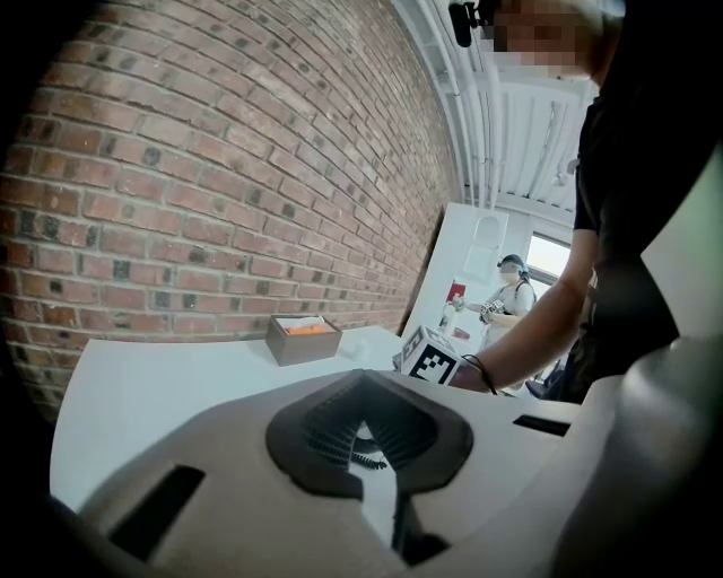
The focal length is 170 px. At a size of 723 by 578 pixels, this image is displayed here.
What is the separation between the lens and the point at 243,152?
0.30m

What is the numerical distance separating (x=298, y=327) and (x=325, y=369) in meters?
0.15

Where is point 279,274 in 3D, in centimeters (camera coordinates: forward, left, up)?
(49.8, 25.3, 3.4)

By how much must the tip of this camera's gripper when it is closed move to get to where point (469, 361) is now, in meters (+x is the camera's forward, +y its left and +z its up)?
(0.113, -0.157, -0.064)

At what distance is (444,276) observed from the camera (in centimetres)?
140.7

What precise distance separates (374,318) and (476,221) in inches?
48.33

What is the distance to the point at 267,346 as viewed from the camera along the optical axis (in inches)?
18.71

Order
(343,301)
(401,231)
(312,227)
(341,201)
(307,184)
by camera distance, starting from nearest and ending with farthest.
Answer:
(307,184) < (312,227) < (341,201) < (343,301) < (401,231)

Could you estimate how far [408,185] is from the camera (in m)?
0.90

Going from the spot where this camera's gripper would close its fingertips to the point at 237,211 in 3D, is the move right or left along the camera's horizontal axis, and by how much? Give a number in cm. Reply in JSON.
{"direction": "left", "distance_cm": 31.0}

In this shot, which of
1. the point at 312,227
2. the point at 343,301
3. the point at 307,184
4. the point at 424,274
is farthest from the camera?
the point at 424,274

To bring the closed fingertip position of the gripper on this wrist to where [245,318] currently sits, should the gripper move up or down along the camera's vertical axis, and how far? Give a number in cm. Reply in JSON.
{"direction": "down", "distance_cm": 4.6}

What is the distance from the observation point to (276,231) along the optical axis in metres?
0.45

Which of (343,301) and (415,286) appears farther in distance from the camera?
(415,286)

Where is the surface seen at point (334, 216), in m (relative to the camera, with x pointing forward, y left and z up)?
(0.588, 0.096, 0.253)

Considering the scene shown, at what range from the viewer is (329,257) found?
639 millimetres

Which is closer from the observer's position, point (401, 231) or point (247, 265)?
point (247, 265)

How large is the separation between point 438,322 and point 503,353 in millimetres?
1302

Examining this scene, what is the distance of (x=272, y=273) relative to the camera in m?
0.48

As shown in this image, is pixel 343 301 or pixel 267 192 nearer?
pixel 267 192

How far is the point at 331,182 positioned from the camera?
0.52 meters

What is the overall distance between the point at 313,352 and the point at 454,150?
2205 mm

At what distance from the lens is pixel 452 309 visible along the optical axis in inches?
54.16

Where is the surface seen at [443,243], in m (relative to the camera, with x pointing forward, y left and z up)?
(1.431, -0.740, 0.385)

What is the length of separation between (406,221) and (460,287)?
0.80 m

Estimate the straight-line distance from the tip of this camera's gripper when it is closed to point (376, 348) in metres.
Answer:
0.69

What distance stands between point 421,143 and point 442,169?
512 millimetres
